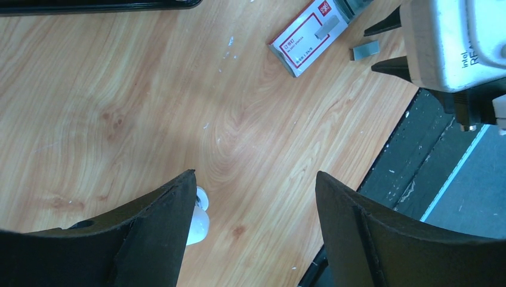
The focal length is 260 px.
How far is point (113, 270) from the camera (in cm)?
6.4
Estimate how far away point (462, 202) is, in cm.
36.5
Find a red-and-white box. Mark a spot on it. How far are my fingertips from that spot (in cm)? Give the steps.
Where the fingertips would meet: pixel (255, 176), depth ≈ 14.9 cm
Red-and-white box: pixel (318, 24), depth ≈ 23.0 cm
Forward = object depth − fingertip depth = 23.0 − 14.9 = 8.1 cm
Right of the fingertips ≈ 5.6 cm
Down from the fingertips ≈ -12.6 cm
Straight-line distance = √(forward² + right² + down²) = √(8.1² + 5.6² + (-12.6)²) = 16.0 cm
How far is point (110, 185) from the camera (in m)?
0.238
